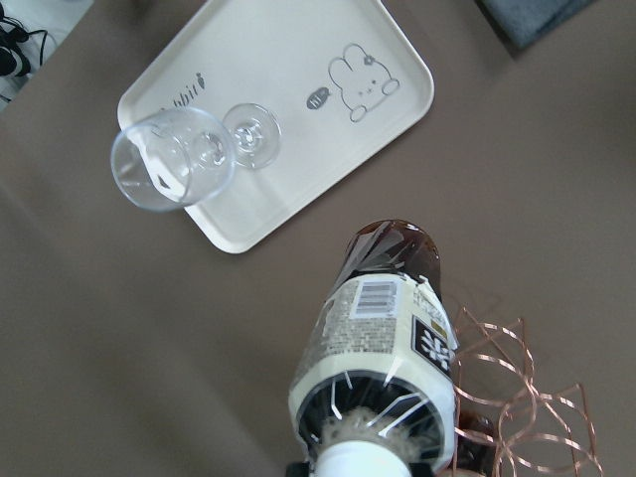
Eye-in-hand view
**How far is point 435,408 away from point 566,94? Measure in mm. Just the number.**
374

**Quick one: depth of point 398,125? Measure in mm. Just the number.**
467

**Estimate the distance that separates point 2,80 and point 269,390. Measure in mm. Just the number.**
593

